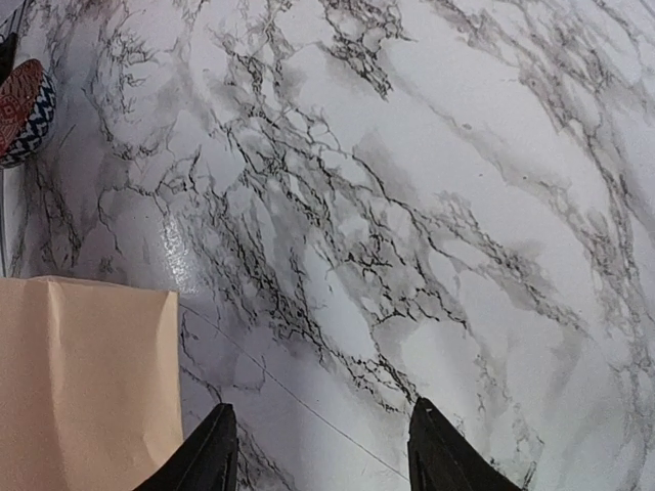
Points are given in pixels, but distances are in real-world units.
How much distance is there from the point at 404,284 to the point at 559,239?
0.10 meters

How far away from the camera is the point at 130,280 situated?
23.0 centimetres

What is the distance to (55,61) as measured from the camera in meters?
0.30

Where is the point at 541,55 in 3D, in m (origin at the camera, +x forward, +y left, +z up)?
(0.202, -0.167, 0.140)

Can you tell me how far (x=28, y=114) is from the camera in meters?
0.22

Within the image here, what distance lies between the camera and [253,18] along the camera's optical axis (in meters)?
0.25

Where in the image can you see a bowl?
[22,107]

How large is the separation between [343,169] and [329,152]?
0.58 inches

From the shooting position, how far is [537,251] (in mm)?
184

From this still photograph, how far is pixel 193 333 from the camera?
21.4cm

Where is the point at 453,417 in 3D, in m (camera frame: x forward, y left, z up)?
(0.178, -0.078, -0.101)

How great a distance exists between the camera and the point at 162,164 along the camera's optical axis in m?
0.24

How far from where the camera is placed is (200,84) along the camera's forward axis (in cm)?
24.7

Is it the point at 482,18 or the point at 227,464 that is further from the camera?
the point at 482,18

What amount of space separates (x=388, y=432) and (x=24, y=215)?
37.4cm

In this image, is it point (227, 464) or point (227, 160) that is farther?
point (227, 160)

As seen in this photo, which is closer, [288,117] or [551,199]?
[551,199]

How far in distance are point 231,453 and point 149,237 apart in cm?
18.2
